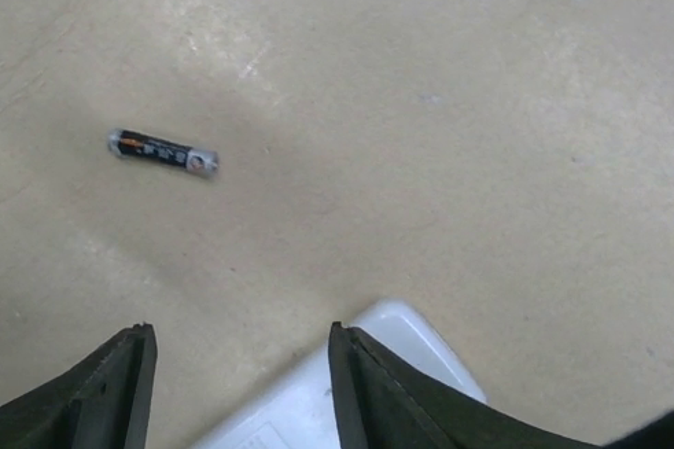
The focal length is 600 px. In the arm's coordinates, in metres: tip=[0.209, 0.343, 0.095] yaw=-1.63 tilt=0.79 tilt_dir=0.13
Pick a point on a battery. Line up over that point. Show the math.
Battery: at (131, 144)
Where the gripper would land: (286, 278)
Error right in the image: about -0.058 m
Error up in the image: about 0.051 m
Image right, in the arm's axes = (cos(yaw), sin(yaw)) = (cos(-1.63), sin(-1.63)) = (-0.059, -0.998)
Image up, in the arm's axes = (-sin(yaw), cos(yaw)) = (0.998, -0.059)
Move = error right * image right + error up * image up = -0.058 * (-0.059, -0.998) + 0.051 * (0.998, -0.059) = (0.054, 0.055) m
Target = tip + move = (0.209, 0.343) + (0.054, 0.055) = (0.263, 0.398) m
Length of the move = sqrt(0.054^2 + 0.055^2) = 0.077 m
Lined up before moving (within 0.02 m)? 0.077 >= 0.02, so no
